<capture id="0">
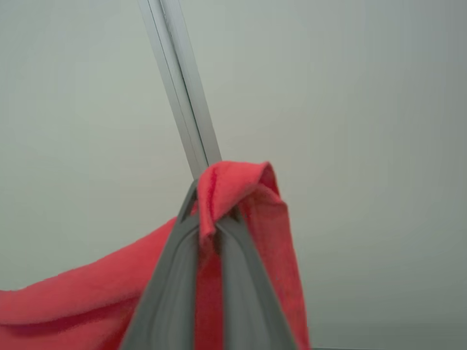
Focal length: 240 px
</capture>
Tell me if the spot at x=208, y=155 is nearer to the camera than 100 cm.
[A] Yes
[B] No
[A] Yes
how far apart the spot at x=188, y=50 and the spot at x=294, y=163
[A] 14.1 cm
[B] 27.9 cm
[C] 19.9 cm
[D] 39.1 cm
[B] 27.9 cm
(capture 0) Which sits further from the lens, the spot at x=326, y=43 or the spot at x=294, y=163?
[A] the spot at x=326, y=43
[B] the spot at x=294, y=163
[B] the spot at x=294, y=163
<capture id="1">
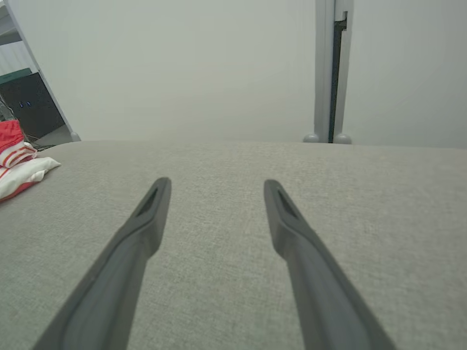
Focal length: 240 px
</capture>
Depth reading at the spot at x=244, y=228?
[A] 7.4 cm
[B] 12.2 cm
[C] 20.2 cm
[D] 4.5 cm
[C] 20.2 cm
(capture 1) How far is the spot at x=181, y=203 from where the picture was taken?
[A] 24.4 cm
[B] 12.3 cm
[A] 24.4 cm
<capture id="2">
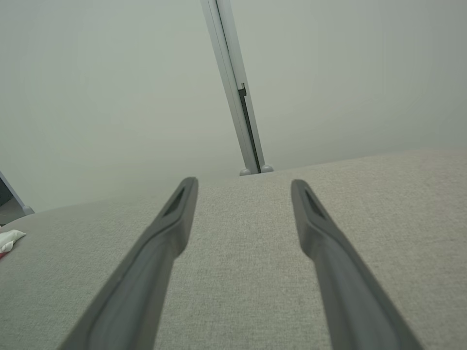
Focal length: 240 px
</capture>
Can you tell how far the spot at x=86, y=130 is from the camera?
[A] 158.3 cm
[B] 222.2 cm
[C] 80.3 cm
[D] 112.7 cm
[C] 80.3 cm
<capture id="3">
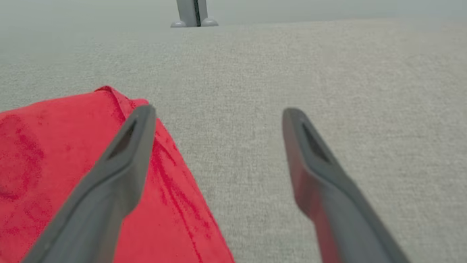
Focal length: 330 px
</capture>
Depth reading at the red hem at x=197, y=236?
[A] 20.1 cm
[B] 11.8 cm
[A] 20.1 cm
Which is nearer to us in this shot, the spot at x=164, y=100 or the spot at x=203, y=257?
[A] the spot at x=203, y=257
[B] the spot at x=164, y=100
[A] the spot at x=203, y=257
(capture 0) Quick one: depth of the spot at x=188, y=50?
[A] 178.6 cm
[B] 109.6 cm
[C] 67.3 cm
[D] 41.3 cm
[D] 41.3 cm
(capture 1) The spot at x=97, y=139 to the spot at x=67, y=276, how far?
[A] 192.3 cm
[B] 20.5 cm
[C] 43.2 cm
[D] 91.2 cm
[D] 91.2 cm
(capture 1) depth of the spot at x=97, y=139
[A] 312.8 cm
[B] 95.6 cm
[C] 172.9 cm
[B] 95.6 cm
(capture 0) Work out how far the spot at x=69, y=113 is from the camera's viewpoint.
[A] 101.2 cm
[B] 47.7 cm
[B] 47.7 cm
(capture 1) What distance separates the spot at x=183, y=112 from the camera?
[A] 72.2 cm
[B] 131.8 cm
[A] 72.2 cm
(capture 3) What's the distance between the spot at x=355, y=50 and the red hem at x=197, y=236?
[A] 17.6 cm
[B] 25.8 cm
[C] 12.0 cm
[B] 25.8 cm
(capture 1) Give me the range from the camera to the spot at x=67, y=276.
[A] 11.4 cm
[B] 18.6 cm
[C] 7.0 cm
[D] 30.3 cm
[B] 18.6 cm
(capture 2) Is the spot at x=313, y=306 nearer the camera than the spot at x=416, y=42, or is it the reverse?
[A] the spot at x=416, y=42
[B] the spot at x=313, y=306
[B] the spot at x=313, y=306
